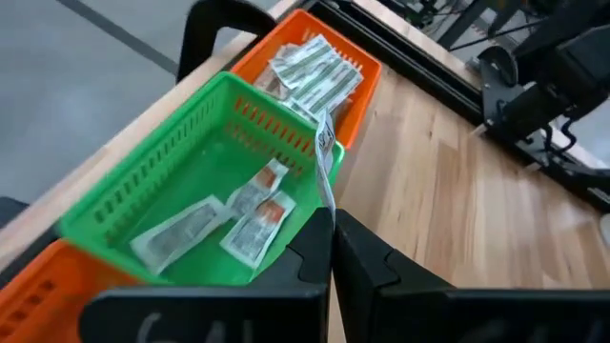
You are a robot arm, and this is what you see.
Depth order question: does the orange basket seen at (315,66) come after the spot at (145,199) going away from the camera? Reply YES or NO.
YES
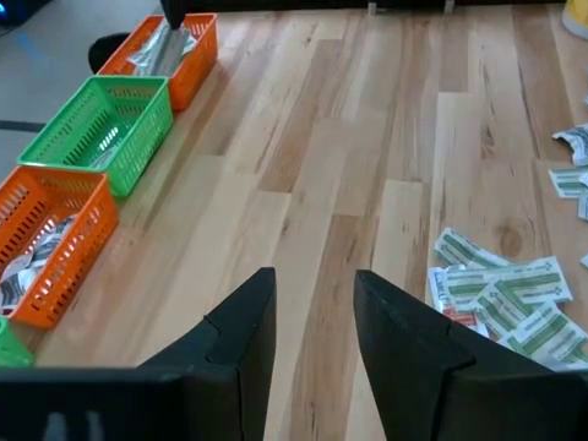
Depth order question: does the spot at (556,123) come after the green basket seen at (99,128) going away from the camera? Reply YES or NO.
NO
